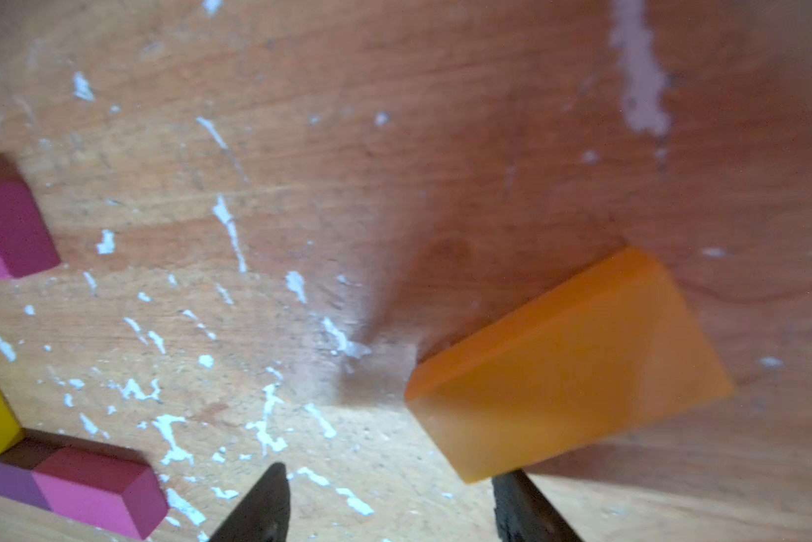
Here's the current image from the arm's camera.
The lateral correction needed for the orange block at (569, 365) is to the right.
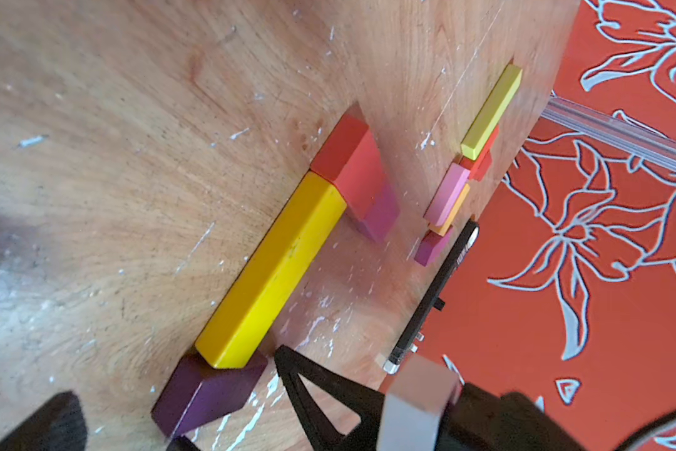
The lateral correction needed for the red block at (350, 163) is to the right.
